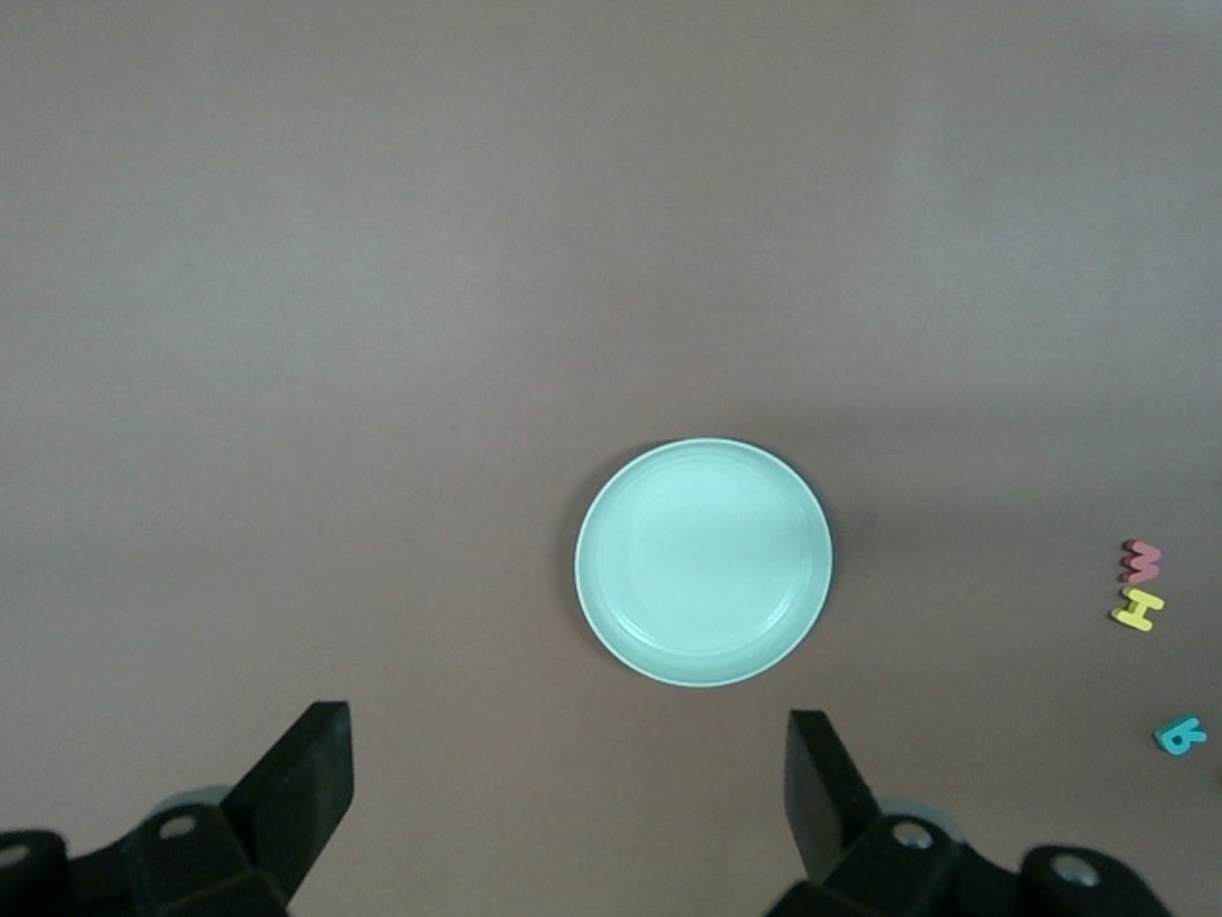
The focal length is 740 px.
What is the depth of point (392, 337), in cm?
56.3
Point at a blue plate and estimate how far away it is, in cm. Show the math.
Pixel: (707, 539)
Edges: (575, 562), (831, 562)
Apparent span = 831 - 575 = 256 px
Physical span ≈ 19.9 cm
Depth = focal length · physical span / apparent span = 740 · 19.9 / 256 = 57.5 cm
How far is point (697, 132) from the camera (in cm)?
54.7
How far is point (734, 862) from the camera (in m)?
0.643
